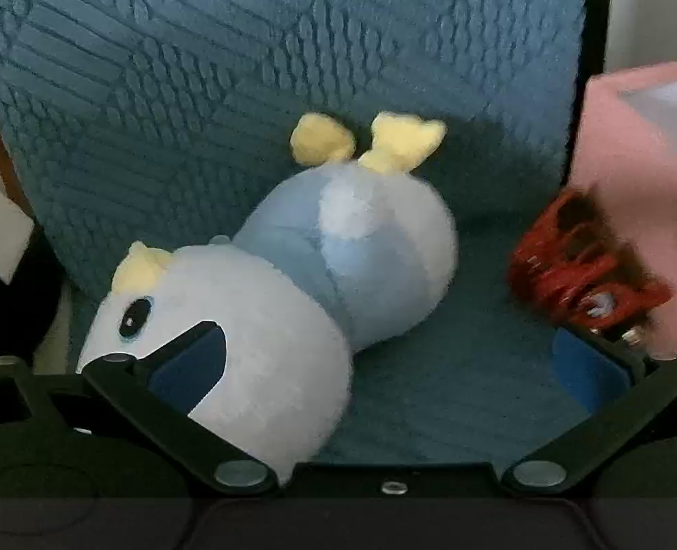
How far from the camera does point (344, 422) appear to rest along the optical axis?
279 mm

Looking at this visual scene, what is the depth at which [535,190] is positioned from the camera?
1.097 feet

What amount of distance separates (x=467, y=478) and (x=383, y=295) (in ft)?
0.625

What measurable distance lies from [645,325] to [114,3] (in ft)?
1.182

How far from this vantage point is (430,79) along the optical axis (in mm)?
279

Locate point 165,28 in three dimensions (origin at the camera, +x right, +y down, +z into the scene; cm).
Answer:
(-9.3, -12.4, 23.5)

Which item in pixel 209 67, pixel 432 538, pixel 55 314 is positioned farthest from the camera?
pixel 55 314

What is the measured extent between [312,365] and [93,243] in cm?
17.3

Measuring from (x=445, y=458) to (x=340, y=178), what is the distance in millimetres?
155

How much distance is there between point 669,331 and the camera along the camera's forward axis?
26.1 cm

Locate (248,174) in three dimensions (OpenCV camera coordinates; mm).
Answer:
(-55, -60, 308)

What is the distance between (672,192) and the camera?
0.232 meters

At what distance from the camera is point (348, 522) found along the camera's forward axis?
0.056 m

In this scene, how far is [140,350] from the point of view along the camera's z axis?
0.192 m

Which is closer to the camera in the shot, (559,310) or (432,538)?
(432,538)

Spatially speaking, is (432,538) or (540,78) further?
(540,78)

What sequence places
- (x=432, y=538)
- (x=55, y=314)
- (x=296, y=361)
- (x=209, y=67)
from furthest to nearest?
(x=55, y=314)
(x=209, y=67)
(x=296, y=361)
(x=432, y=538)

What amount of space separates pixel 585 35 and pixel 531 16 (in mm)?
46

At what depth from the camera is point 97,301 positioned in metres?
0.315

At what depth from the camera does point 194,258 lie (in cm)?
22.2

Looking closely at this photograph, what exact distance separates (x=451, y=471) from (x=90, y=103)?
26.8cm

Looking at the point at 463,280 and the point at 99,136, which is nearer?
the point at 99,136

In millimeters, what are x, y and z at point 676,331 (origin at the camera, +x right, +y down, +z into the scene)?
(195, 40, 254)
